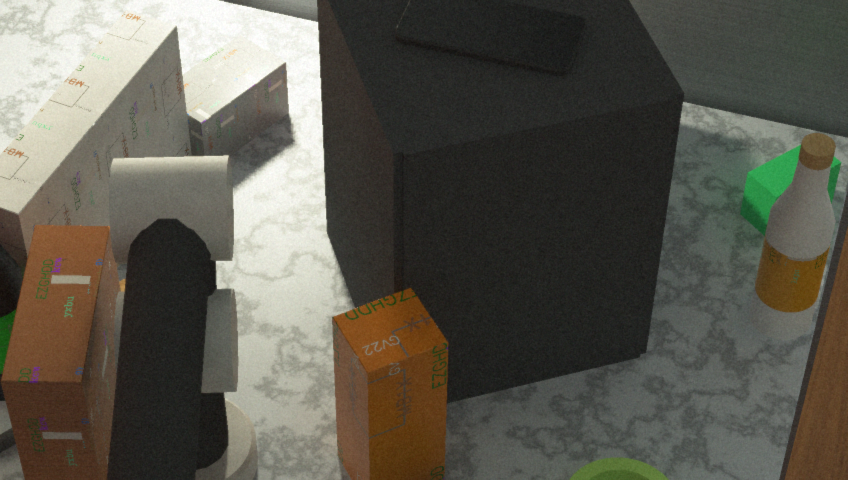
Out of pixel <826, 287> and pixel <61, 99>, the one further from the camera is pixel <826, 287>.
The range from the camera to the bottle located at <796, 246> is 1.72 m.
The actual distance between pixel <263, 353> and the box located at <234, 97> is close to 0.29 m.
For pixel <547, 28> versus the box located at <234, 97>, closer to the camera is pixel <547, 28>.
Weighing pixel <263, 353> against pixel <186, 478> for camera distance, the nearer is pixel <186, 478>.
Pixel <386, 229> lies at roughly 1.60 m from the camera.
